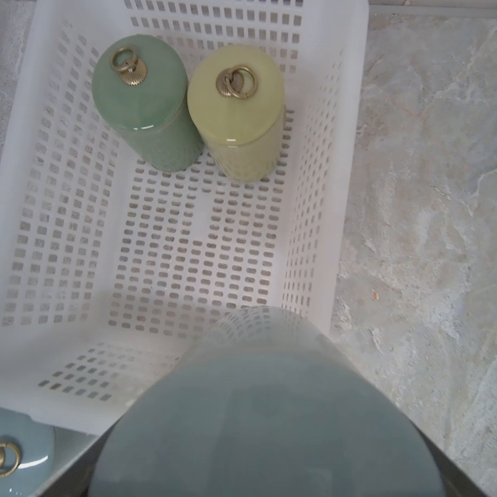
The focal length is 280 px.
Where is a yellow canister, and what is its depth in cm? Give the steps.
Position in the image: (235, 90)
Edges: (191, 115), (284, 110)
Size in the image = sqrt((284 - 191)**2 + (115 - 110)**2) = 93 px
Actual size ~ 7.6 cm
Depth = focal length * actual size / size in the image = 280 * 7.6 / 93 = 22.9 cm
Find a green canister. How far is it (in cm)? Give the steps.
Position in the image: (138, 85)
Edges: (102, 116), (186, 96)
Size in the image = sqrt((186 - 102)**2 + (116 - 96)**2) = 86 px
Actual size ~ 7.3 cm
Depth = focal length * actual size / size in the image = 280 * 7.3 / 86 = 23.8 cm
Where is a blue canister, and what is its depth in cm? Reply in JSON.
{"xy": [6, 446], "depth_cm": 21.5}
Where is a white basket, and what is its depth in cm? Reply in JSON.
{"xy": [125, 251], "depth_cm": 32.3}
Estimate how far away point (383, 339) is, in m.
0.29
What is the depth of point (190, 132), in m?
0.27
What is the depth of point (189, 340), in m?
0.31
